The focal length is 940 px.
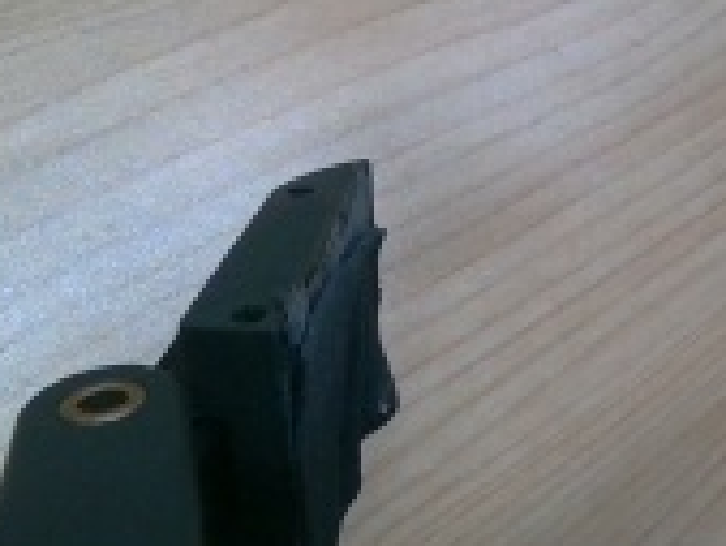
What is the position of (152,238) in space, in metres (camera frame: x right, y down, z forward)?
(-0.030, -0.005, 0.142)

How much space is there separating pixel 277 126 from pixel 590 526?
0.082 metres

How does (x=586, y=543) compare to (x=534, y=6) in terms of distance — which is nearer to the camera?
(x=586, y=543)

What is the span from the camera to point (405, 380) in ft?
0.483

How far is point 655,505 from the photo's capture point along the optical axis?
153 millimetres

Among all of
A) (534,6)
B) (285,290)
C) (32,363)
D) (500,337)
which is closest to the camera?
(285,290)

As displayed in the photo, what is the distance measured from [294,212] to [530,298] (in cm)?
7.4

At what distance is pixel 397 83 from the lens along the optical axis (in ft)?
0.532

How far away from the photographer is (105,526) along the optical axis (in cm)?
6.0

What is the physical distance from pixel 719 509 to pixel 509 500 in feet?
0.132

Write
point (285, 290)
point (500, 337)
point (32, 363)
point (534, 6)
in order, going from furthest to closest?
point (534, 6) → point (500, 337) → point (32, 363) → point (285, 290)

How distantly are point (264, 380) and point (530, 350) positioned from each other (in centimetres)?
8.9

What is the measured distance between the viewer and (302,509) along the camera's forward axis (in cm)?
7.7

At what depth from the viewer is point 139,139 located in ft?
0.479

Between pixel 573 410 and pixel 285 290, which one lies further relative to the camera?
pixel 573 410

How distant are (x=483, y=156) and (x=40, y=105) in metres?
0.070

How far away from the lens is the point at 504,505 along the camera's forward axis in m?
0.146

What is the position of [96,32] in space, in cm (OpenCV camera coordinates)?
(-4.0, -3.7, 14.9)

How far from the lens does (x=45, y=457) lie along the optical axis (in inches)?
2.63

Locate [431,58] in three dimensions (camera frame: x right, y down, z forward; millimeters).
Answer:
(13, -38, 166)

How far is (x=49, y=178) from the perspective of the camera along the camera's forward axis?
0.463 feet

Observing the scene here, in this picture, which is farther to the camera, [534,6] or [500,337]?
[534,6]

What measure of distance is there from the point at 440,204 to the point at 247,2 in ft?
0.152
